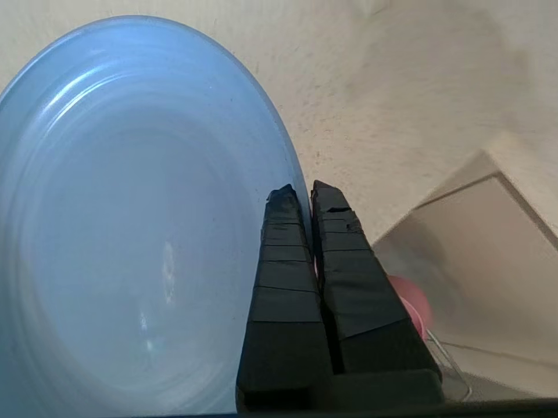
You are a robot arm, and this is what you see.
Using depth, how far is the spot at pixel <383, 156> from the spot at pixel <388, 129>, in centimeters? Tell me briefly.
Somewhere around 2.8cm.
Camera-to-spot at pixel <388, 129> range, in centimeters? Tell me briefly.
The depth is 34.2cm.
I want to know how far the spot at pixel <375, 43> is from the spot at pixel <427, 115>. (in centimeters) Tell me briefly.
Around 8.5cm.
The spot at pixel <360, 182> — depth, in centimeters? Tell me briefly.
Around 32.3cm.
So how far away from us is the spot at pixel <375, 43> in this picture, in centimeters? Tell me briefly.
I'd say 36.3cm.
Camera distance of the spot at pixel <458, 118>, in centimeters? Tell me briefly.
Looks like 35.9cm.
